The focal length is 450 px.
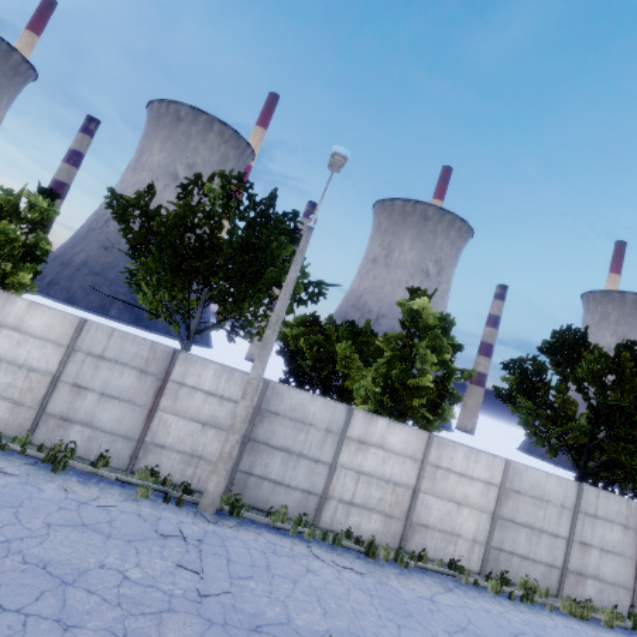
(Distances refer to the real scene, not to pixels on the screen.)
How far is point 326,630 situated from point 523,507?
9.26 metres

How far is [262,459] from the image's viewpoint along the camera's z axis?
14.7 meters

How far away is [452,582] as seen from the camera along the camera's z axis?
14182 mm

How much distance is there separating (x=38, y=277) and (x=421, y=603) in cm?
8756

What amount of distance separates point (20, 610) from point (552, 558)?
15418 mm

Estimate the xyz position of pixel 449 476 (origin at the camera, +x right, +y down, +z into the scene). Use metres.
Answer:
(4.41, 5.18, 15.53)

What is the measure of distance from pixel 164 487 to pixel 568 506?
43.7 feet

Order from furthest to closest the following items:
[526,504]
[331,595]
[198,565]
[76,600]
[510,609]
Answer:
[526,504]
[510,609]
[331,595]
[198,565]
[76,600]

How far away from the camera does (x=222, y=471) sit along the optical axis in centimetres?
1308

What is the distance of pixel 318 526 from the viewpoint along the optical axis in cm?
1488

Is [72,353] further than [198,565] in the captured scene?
Yes

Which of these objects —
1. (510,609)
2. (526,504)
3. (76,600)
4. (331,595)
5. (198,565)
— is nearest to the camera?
(76,600)

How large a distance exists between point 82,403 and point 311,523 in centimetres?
777

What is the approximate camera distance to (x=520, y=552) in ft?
51.8

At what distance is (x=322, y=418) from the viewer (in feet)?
49.3

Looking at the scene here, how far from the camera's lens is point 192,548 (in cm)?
1093

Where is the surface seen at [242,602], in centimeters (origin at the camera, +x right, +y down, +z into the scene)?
(-144, 542, 957)

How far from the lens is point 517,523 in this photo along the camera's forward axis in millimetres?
15801

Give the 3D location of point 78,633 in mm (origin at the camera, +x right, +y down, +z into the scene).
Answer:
(-3471, 4532, 7405)

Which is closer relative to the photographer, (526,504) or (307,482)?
(307,482)

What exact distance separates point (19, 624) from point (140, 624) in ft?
5.61

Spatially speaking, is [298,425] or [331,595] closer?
[331,595]

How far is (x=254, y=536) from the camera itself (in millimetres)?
12786
